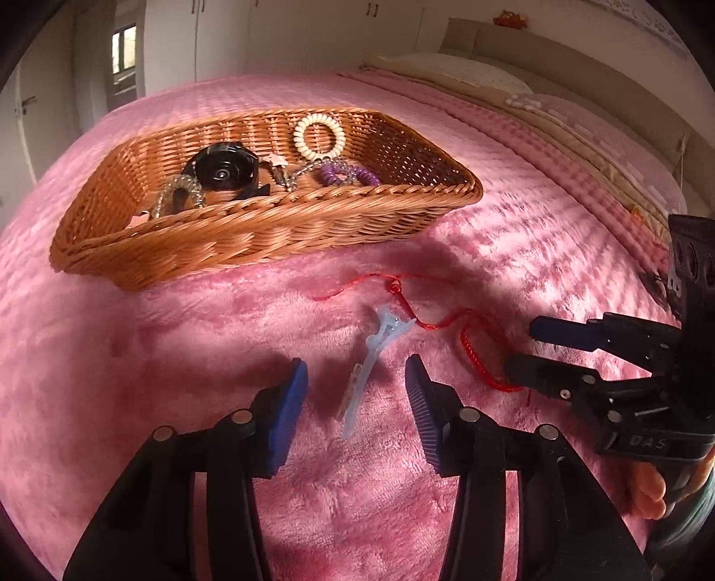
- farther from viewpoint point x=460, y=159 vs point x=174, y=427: Point x=460, y=159.
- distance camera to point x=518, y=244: 24 cm.
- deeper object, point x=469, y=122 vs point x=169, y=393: Point x=469, y=122.
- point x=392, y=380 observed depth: 13 cm.
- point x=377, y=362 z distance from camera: 14 cm.
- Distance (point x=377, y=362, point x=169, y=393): 11 cm.
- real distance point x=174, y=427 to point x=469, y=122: 87 cm.
